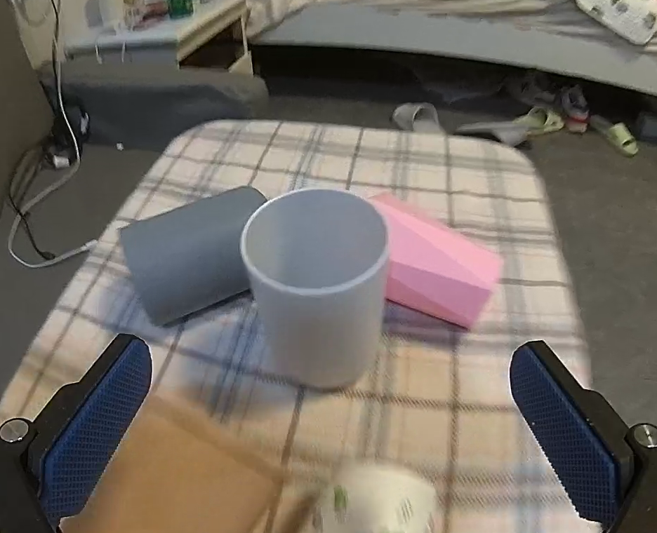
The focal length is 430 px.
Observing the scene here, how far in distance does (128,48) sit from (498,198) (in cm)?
95.2

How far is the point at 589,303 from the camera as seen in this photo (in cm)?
88.8

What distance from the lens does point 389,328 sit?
286 mm

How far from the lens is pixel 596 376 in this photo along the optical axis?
2.506 ft

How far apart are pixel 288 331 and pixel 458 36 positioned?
4.320 feet

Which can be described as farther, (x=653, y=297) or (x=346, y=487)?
(x=653, y=297)

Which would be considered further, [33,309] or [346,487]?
[33,309]

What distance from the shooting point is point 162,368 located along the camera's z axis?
26.8 cm

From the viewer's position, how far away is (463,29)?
1.17 meters

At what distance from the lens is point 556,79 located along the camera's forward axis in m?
1.41

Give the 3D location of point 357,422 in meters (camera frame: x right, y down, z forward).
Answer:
(0.017, 0.092, 0.243)

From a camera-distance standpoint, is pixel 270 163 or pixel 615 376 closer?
pixel 270 163

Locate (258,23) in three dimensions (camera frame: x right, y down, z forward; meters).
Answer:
(-0.240, -0.812, 1.281)

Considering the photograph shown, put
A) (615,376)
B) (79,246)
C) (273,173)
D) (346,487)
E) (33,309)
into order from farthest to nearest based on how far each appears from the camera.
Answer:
(615,376) → (79,246) → (33,309) → (273,173) → (346,487)

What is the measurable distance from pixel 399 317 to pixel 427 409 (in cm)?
7.1

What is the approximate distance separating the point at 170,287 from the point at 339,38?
129.5 cm

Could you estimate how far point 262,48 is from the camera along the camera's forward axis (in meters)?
1.60

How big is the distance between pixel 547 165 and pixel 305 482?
1321 mm

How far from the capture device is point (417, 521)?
16.0cm

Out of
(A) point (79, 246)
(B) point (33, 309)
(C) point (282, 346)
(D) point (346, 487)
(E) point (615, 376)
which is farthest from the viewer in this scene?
(E) point (615, 376)

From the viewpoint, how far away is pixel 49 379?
255 mm

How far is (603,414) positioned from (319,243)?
0.18m

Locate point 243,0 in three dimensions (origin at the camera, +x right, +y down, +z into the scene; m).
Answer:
(-0.267, -0.806, 1.125)
